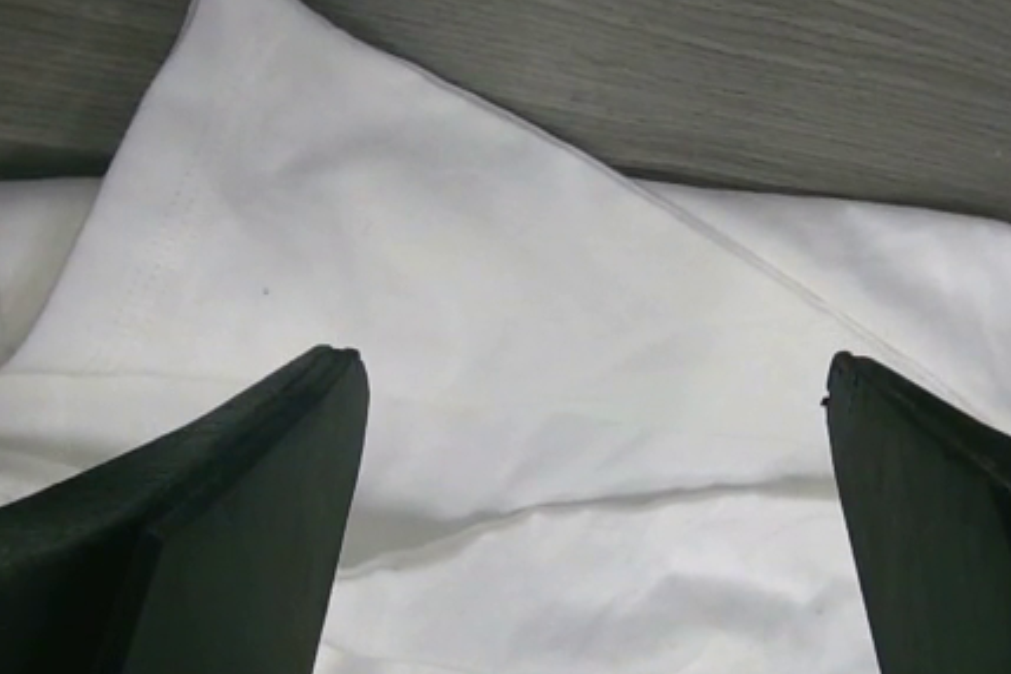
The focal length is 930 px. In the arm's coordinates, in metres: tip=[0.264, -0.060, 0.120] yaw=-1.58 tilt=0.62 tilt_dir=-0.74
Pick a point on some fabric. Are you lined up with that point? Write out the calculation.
Fabric: pixel (599, 547)
Spot straight below the gripper: (420, 167)
Offset right in the picture ≈ 0.053 m
Offset up in the picture ≈ -0.152 m
Picture right, in the arm's axes = (cos(yaw), sin(yaw)) = (cos(-1.58), sin(-1.58)) = (-0.009, -1.000)
Picture up, in the arm's axes = (-sin(yaw), cos(yaw)) = (1.000, -0.009)
Move = offset right * picture right + offset up * picture up = 0.053 * (-0.009, -1.000) + (-0.152) * (1.000, -0.009) = (-0.152, -0.052) m
Target = tip + move = (0.264, -0.060) + (-0.152, -0.052) = (0.112, -0.112) m
Distance to move = sqrt((-0.152)^2 + (-0.052)^2) = 0.161 m
Lined up (within 0.02 m)? 0.161 >= 0.02, so no
